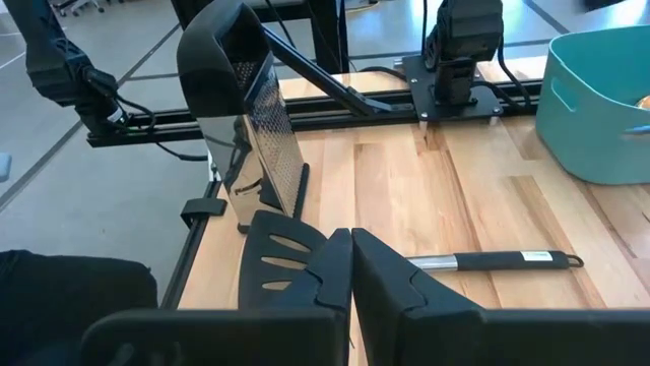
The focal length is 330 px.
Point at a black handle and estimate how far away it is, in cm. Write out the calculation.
Position in the image: (540, 259)
Edges: (457, 260), (581, 260)
Size in the image = 581 − 457 = 124 px
Actual size ≈ 12.6 cm
Depth = focal length × actual size / size in the image = 330 × 12.6 / 124 = 33.5 cm
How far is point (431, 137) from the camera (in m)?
0.50
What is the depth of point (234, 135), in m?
0.31
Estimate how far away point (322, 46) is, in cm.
96.7
